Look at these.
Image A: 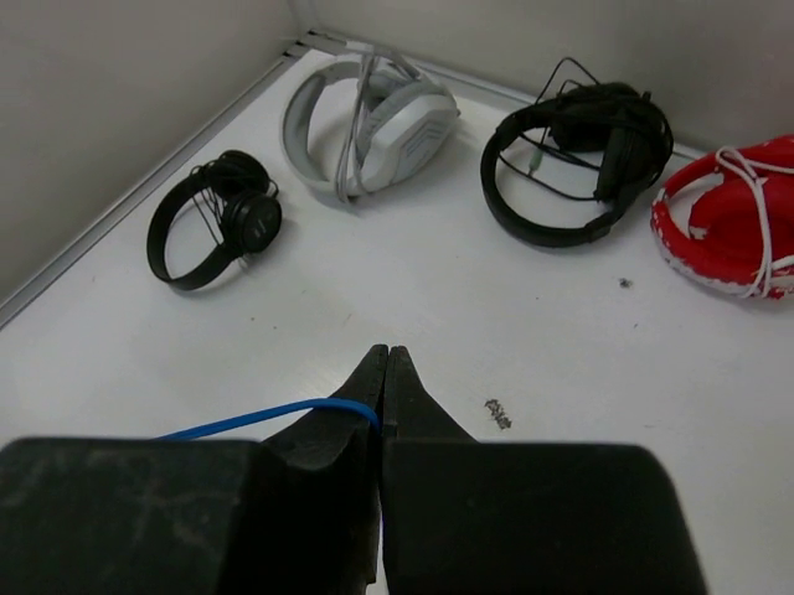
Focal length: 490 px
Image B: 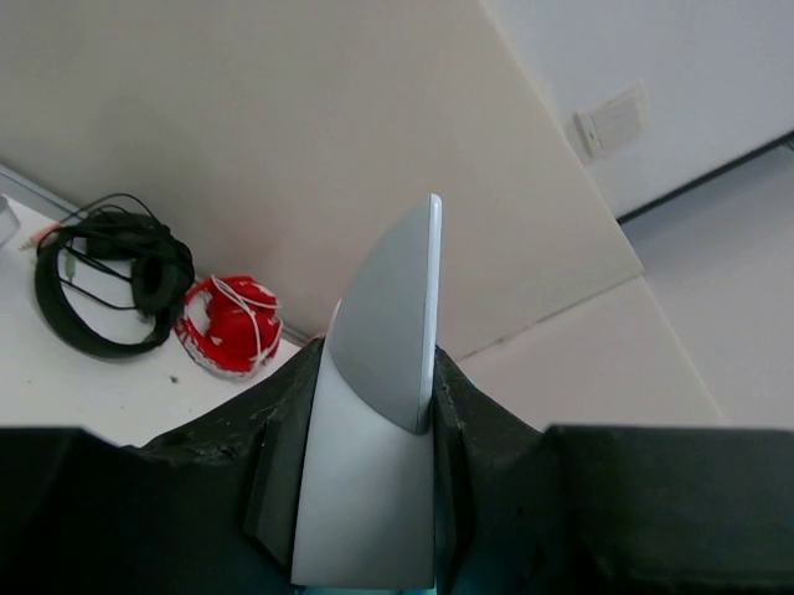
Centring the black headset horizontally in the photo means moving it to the right.
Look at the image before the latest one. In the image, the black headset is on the right.
